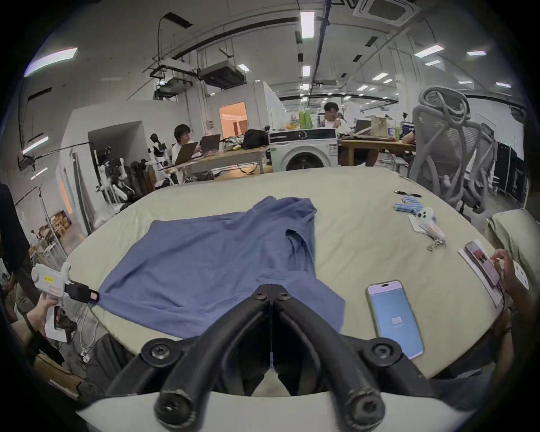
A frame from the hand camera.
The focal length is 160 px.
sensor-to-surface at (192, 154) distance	5 feet
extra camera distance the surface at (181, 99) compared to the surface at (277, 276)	14 feet
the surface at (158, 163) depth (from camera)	10 feet
